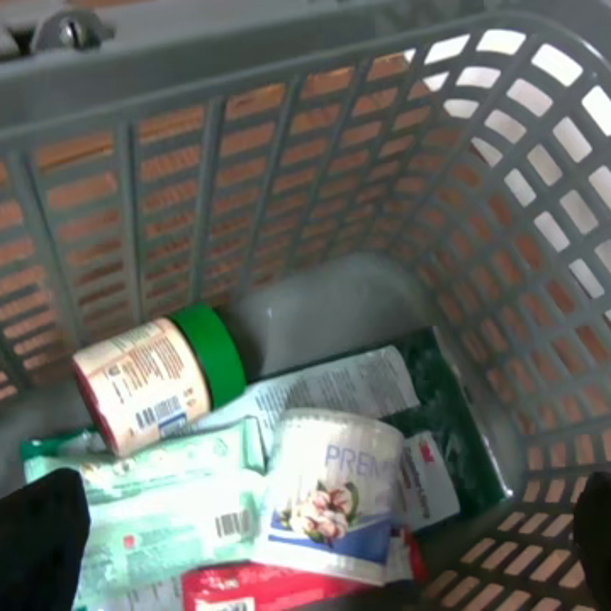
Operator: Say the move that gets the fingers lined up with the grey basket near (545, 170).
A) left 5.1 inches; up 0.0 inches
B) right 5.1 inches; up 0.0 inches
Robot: B) right 5.1 inches; up 0.0 inches
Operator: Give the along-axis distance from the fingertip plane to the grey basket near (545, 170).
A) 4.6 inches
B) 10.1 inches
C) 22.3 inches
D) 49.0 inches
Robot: B) 10.1 inches
